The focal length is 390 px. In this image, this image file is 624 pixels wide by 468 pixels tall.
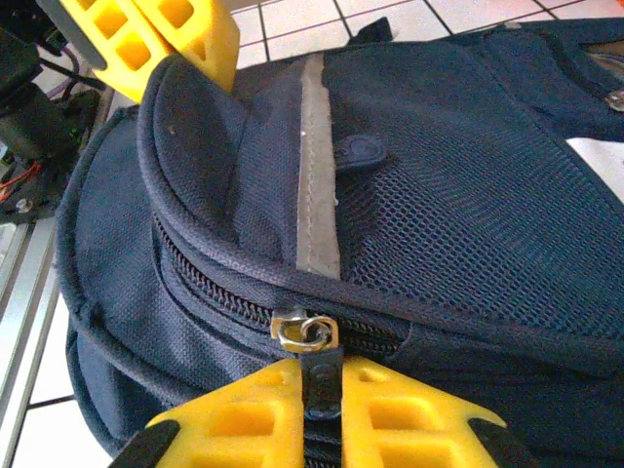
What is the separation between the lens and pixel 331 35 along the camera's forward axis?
456 millimetres

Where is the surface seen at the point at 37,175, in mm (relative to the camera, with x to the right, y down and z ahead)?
(-281, -65, 391)

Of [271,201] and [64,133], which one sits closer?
[271,201]

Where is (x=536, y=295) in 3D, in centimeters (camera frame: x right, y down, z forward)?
(5.5, 1.4, 9.3)

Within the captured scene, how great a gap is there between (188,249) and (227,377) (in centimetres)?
3.3

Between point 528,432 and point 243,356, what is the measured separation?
0.242ft

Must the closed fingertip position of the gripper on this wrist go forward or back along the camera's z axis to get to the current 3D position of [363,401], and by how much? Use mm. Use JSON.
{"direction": "back", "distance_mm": 24}

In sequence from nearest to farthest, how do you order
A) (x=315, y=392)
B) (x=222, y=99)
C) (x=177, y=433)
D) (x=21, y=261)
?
(x=177, y=433) → (x=315, y=392) → (x=222, y=99) → (x=21, y=261)

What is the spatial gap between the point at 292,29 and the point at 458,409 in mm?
511

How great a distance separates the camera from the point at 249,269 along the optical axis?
78mm

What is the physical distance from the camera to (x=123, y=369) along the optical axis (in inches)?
3.83

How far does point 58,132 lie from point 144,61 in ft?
1.055

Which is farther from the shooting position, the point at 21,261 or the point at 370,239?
the point at 21,261

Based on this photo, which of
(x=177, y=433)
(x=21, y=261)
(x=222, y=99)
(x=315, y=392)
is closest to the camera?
(x=177, y=433)

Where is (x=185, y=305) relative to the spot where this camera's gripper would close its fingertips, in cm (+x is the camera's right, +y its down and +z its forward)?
(-3.3, -1.8, 0.1)

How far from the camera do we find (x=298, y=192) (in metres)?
0.091

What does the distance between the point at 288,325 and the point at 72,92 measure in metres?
0.548

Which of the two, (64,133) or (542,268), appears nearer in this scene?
(542,268)

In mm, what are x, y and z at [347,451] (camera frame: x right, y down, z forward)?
(5, 31, 56)

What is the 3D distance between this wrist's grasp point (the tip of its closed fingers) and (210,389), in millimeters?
27

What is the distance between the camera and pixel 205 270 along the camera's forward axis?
3.32 inches

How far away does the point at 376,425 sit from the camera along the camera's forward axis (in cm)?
7.1

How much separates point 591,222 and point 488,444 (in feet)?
0.313

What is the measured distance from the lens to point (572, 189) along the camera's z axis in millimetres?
129

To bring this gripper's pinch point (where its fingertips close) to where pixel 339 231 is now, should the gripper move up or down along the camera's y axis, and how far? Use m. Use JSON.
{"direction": "up", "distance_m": 0.036}

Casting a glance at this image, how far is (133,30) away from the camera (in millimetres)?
133

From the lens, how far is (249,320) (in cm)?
8.5
